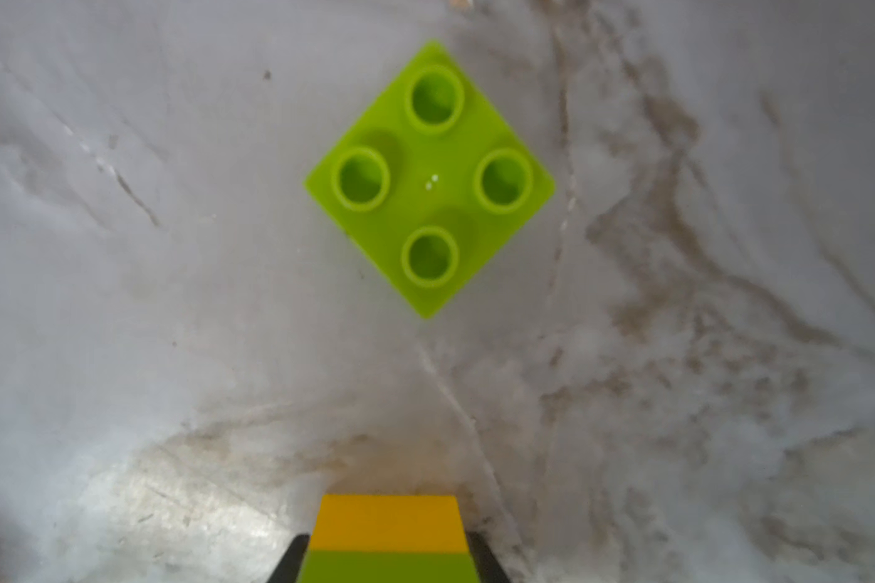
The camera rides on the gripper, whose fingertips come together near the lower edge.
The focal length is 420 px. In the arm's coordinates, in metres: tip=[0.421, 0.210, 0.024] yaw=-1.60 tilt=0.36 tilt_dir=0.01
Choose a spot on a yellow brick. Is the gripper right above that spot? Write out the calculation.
Yellow brick: pixel (361, 521)
Spot straight below the gripper: (391, 557)
Error right in the picture ≈ -0.006 m
Error up in the picture ≈ 0.012 m
Picture right, in the arm's axes = (cos(yaw), sin(yaw)) = (cos(-1.60), sin(-1.60)) = (-0.029, -1.000)
Picture up, in the arm's axes = (-sin(yaw), cos(yaw)) = (1.000, -0.029)
Move = error right × picture right + error up × picture up = -0.006 × (-0.029, -1.000) + 0.012 × (1.000, -0.029) = (0.012, 0.006) m
Target = tip + move = (0.421, 0.210) + (0.012, 0.006) = (0.433, 0.216) m
Distance to move = √(0.012² + 0.006²) = 0.013 m
Lined up (within 0.02 m)? 0.013 < 0.02, so yes
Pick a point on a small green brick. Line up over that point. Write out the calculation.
Small green brick: pixel (428, 182)
Spot straight below the gripper: (391, 557)
Error right in the picture ≈ 0.006 m
Error up in the picture ≈ 0.074 m
Picture right, in the arm's axes = (cos(yaw), sin(yaw)) = (cos(-1.60), sin(-1.60)) = (-0.029, -1.000)
Picture up, in the arm's axes = (-sin(yaw), cos(yaw)) = (1.000, -0.029)
Move = error right × picture right + error up × picture up = 0.006 × (-0.029, -1.000) + 0.074 × (1.000, -0.029) = (0.074, -0.008) m
Target = tip + move = (0.421, 0.210) + (0.074, -0.008) = (0.495, 0.202) m
Distance to move = √(0.074² + (-0.008)²) = 0.074 m
Lined up to begin with (within 0.02 m)? 0.074 ≥ 0.02, so no
